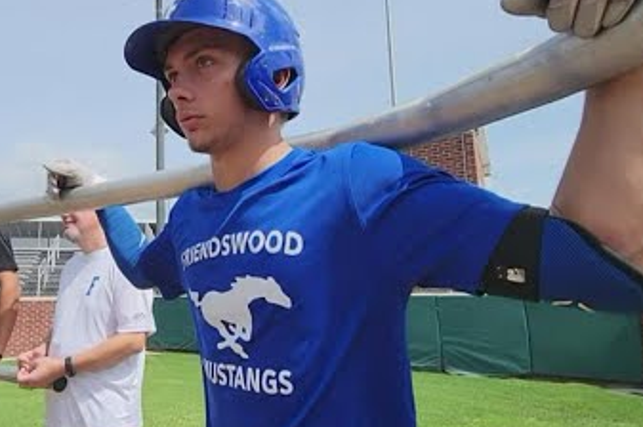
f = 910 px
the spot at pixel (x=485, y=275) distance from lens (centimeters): 127
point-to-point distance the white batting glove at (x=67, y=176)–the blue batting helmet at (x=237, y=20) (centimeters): 68
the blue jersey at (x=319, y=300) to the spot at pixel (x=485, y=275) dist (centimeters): 27
